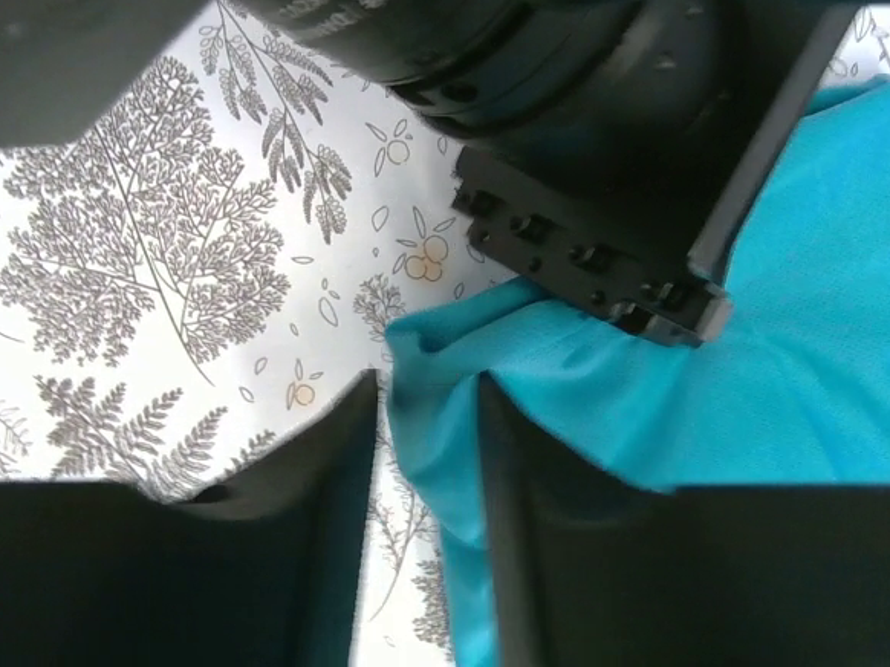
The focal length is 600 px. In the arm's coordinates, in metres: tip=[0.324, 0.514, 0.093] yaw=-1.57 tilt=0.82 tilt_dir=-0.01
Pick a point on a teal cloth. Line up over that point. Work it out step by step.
Teal cloth: at (806, 392)
Spot straight below the gripper: (427, 358)
Offset right in the picture ≈ 0.125 m
Offset up in the picture ≈ -0.012 m
Picture right, in the arm's axes = (cos(yaw), sin(yaw)) = (cos(-1.57), sin(-1.57)) = (0.001, -1.000)
Picture up, in the arm's axes = (-sin(yaw), cos(yaw)) = (1.000, 0.001)
Move = offset right × picture right + offset up × picture up = 0.125 × (0.001, -1.000) + (-0.012) × (1.000, 0.001) = (-0.012, -0.125) m
New position = tip + move = (0.324, 0.514) + (-0.012, -0.125) = (0.312, 0.389) m
Distance to move = √((-0.012)² + (-0.125)²) = 0.126 m
Already lined up (within 0.02 m)? 0.126 ≥ 0.02, so no
